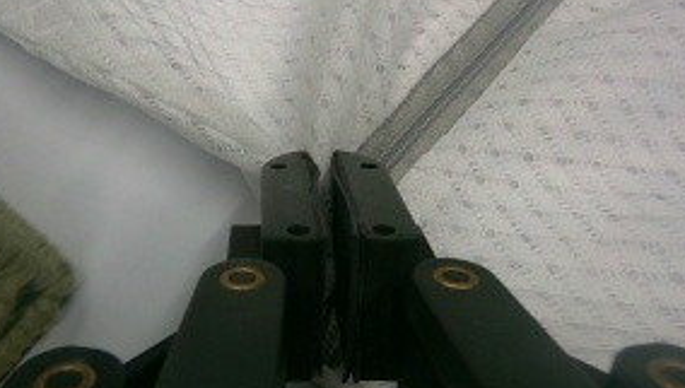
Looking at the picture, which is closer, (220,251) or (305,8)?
(220,251)

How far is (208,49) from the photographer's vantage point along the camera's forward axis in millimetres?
128

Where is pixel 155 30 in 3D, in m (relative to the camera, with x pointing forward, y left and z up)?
(0.128, 0.047, 0.041)

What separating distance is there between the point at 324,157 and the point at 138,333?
0.177 ft

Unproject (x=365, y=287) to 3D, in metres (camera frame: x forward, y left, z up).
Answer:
(0.078, -0.003, -0.014)

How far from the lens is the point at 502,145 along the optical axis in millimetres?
121

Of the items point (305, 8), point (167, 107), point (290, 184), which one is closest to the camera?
point (290, 184)

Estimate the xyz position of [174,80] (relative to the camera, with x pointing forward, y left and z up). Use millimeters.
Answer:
(120, 39, 26)

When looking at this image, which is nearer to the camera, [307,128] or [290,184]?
[290,184]

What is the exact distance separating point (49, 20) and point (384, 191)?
100 mm

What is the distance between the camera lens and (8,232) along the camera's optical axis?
0.080 meters

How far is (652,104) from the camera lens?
127mm

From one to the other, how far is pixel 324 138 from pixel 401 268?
4.8 cm

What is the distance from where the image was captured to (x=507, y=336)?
6.2 centimetres

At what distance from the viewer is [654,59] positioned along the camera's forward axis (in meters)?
0.133

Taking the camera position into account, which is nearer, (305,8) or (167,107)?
(167,107)

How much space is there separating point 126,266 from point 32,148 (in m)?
0.040

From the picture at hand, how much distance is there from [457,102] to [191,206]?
0.066m

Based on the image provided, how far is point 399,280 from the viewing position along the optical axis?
0.078 metres

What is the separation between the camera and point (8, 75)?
0.419ft

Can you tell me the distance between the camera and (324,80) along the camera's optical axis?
0.125 meters

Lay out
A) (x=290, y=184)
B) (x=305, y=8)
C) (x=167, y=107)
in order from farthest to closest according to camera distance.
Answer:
(x=305, y=8) → (x=167, y=107) → (x=290, y=184)
